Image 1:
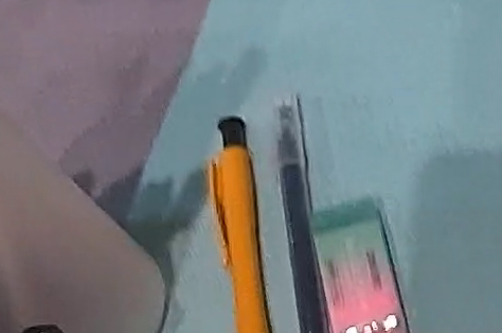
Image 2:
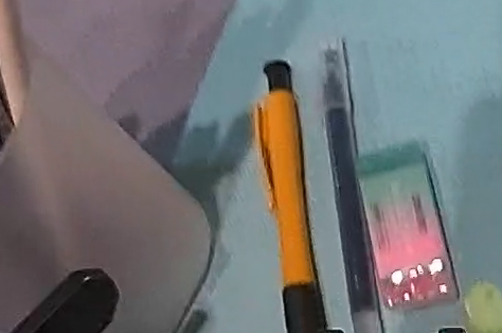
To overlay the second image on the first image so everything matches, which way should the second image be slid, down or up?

down

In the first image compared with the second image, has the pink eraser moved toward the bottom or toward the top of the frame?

toward the bottom

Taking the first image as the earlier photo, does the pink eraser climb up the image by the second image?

yes

